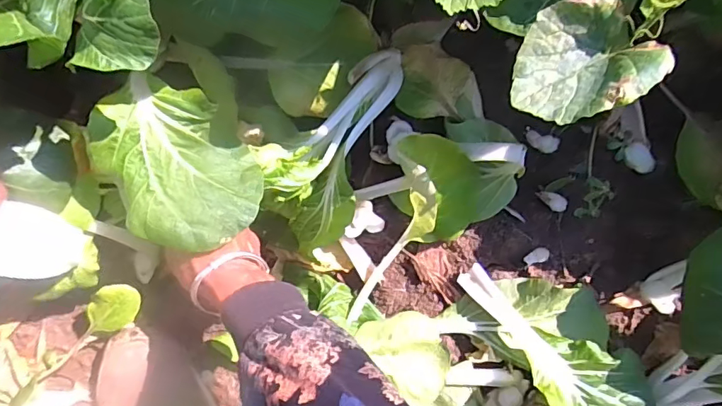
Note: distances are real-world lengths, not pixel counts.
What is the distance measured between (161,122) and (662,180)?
0.438 meters

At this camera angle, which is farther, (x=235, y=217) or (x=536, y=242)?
(x=536, y=242)

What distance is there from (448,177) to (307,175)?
0.427 ft

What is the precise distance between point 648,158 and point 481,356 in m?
0.238

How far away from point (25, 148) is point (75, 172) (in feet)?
0.120

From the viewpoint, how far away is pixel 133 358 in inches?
17.53

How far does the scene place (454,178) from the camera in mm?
451

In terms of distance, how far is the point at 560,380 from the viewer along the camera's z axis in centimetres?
41.8

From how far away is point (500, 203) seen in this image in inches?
17.25

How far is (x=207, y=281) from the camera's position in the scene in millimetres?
361

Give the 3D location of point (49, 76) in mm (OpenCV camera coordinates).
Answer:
(-238, -97, 375)

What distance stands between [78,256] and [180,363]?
0.505 feet

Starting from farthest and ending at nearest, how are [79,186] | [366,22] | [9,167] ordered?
[366,22] → [79,186] → [9,167]

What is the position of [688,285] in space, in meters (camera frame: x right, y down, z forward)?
(0.263, 0.066, 0.394)

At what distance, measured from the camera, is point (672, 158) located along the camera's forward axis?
1.495ft

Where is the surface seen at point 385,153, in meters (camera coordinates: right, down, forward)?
(0.023, -0.045, 0.454)

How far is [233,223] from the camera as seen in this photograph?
374mm

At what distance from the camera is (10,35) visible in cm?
25.1

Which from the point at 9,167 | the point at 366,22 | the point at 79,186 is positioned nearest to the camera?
the point at 9,167

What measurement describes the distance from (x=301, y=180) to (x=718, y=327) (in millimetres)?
340

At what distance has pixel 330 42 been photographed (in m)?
0.450

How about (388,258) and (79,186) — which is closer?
(79,186)
